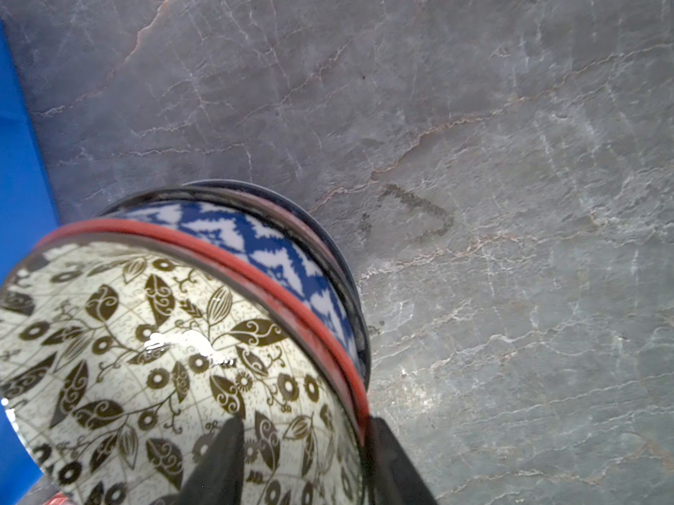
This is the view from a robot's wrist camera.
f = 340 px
the leaf-patterned bowl at (140, 345) L/R:
left
